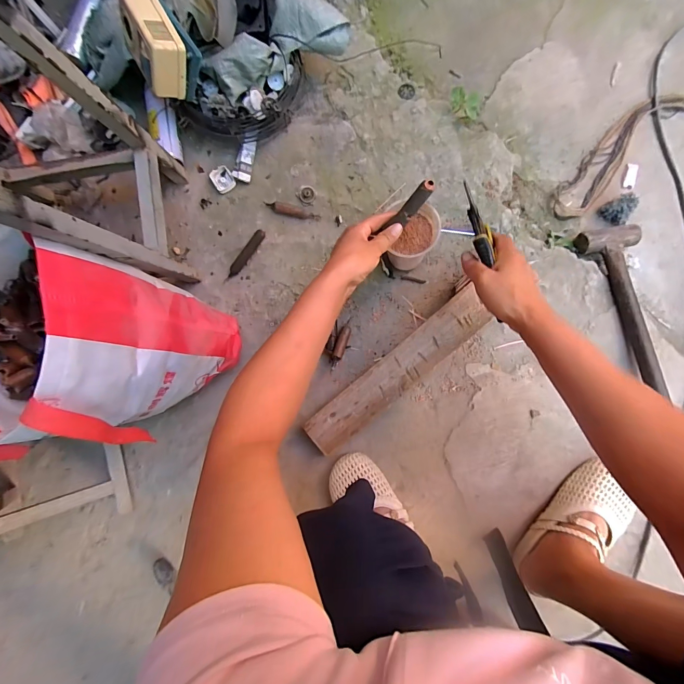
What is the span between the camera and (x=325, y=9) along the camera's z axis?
55.0 centimetres

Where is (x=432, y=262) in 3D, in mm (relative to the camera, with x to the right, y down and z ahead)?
(166, -146, 623)

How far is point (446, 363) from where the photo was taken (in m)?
0.62

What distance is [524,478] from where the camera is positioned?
58.2 cm

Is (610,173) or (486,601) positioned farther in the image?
(610,173)

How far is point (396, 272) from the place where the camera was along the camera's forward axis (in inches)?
24.81

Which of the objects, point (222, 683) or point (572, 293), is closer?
point (222, 683)

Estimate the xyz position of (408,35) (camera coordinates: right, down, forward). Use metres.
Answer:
(0.132, -0.607, 0.669)

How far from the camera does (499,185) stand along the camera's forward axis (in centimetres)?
61.9

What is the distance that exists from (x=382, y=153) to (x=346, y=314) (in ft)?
1.01

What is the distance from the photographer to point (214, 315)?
0.56 meters

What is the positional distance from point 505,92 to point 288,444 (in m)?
0.79

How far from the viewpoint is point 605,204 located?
61.8cm

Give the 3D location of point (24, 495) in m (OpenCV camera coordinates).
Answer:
(-0.613, 0.296, 0.651)

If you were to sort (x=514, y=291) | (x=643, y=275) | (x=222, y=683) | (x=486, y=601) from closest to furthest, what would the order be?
(x=222, y=683)
(x=514, y=291)
(x=486, y=601)
(x=643, y=275)

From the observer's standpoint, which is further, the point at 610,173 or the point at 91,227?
the point at 610,173

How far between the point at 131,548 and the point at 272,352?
0.60 metres

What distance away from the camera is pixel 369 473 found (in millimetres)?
582

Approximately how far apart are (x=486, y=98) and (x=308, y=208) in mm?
408

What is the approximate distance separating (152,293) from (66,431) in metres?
0.20

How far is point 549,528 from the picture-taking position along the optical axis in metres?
0.54

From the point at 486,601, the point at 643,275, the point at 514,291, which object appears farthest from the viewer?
the point at 643,275

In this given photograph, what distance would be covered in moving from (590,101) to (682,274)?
1.199 ft
